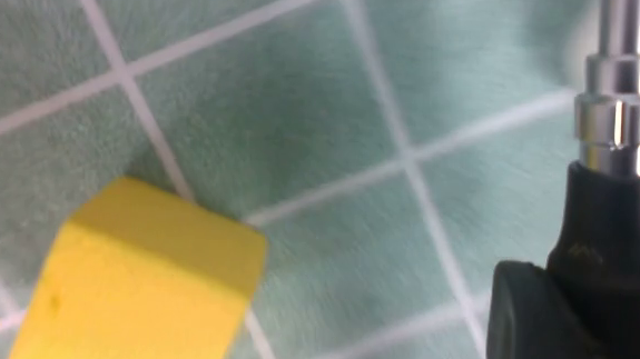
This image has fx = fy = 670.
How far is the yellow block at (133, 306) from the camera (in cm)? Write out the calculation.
True size ≈ 3.4 cm
Endpoints: (42, 272), (231, 344)
Size in pixels = √((231 - 42)² + (344 - 272)²) = 202 px
Depth = focal length × true size / size in pixels = 670 × 3.4 / 202 = 11.3 cm
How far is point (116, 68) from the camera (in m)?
0.14
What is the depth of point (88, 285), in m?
0.12
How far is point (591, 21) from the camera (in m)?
0.14
